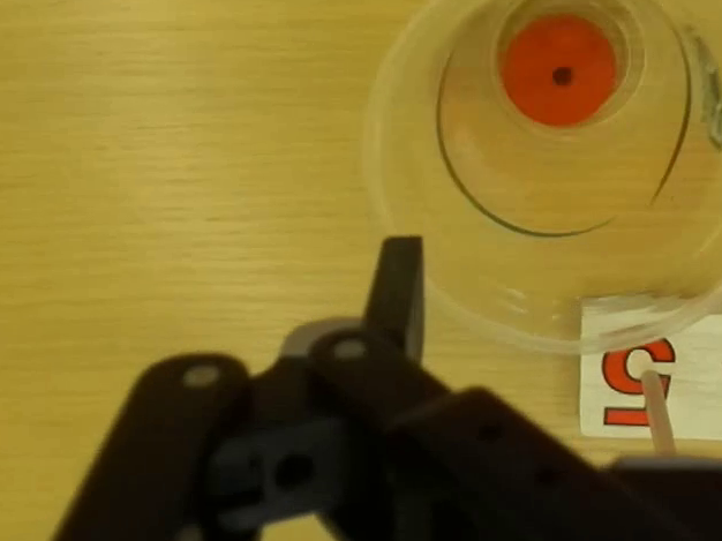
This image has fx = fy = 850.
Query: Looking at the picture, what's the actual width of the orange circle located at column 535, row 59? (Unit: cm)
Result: Roughly 3.5 centimetres.
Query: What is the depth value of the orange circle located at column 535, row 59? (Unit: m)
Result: The orange circle located at column 535, row 59 sits about 0.254 metres away.
